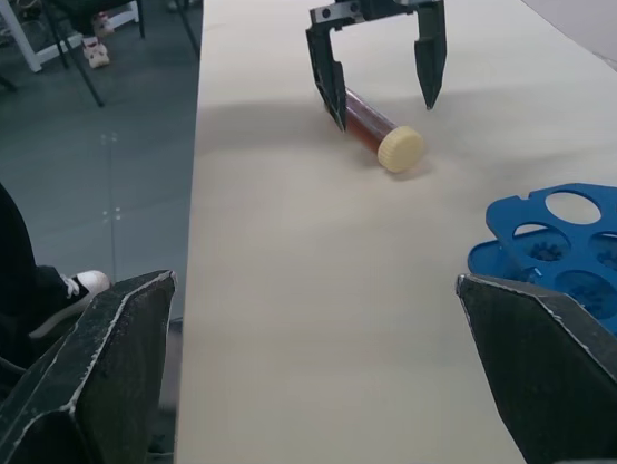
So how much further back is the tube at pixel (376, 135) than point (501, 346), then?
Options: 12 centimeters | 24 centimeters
24 centimeters
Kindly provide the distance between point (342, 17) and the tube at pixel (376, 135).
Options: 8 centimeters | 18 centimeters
8 centimeters
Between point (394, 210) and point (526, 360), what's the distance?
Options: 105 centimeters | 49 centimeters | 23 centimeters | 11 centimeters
23 centimeters
